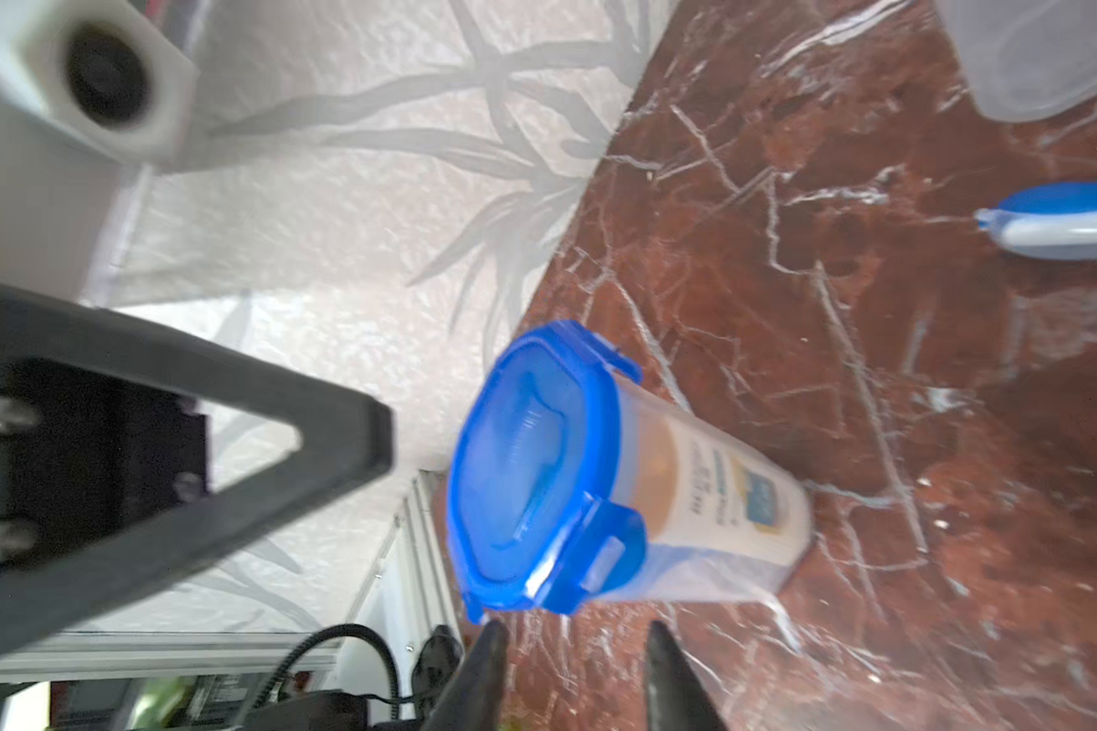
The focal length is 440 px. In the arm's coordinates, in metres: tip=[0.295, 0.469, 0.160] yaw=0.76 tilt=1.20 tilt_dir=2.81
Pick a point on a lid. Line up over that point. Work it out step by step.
Lid: at (543, 544)
Going straight down, the gripper lands at: (851, 649)
Error right in the image ≈ -0.015 m
Error up in the image ≈ 0.021 m
Image right, in the arm's axes = (cos(yaw), sin(yaw)) = (cos(0.76), sin(0.76)) = (0.725, 0.689)
Image up, in the arm's axes = (-sin(yaw), cos(yaw)) = (-0.689, 0.725)
Move = error right × image right + error up × image up = -0.015 × (0.725, 0.689) + 0.021 × (-0.689, 0.725) = (-0.025, 0.005) m
Target = tip + move = (0.295, 0.469) + (-0.025, 0.005) = (0.270, 0.474) m
Length of the move = √((-0.025)² + 0.005²) = 0.025 m
Lined up already (within 0.02 m)? 0.025 ≥ 0.02, so no
